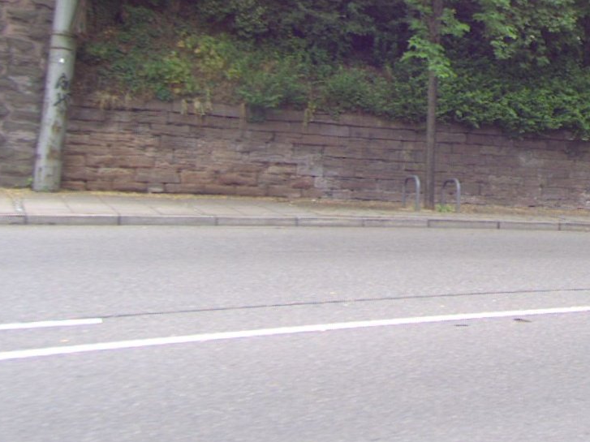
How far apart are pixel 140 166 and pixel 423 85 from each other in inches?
190

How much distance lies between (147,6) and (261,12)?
202 cm

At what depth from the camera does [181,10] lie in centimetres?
1477

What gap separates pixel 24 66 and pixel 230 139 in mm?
3394

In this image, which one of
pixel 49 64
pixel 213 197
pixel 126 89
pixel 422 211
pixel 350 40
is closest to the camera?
pixel 422 211

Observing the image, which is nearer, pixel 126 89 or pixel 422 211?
pixel 422 211

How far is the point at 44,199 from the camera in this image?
10.4 m

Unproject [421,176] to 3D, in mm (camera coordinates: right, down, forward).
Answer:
(2416, -809, 15008)

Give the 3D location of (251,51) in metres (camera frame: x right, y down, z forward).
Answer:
(-0.78, -2.97, 14.62)

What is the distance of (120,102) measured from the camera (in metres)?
13.6

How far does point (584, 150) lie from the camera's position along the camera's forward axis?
1552 centimetres

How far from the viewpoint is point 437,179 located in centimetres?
1506

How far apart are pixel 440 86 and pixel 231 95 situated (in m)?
3.98

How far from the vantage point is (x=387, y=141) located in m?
14.8

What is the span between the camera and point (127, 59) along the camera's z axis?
13716mm

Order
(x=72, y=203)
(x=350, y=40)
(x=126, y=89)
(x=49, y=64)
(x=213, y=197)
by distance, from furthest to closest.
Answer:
1. (x=350, y=40)
2. (x=126, y=89)
3. (x=49, y=64)
4. (x=213, y=197)
5. (x=72, y=203)

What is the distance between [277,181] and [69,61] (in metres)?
3.88

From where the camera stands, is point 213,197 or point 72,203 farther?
point 213,197

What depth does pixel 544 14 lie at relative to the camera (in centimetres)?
1457

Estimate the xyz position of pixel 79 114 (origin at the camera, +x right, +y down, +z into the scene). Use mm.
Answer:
(-3414, -1671, 13431)

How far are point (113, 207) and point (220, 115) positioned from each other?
14.8 ft

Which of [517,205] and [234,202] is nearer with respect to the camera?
[234,202]

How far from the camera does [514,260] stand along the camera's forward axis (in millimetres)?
8228
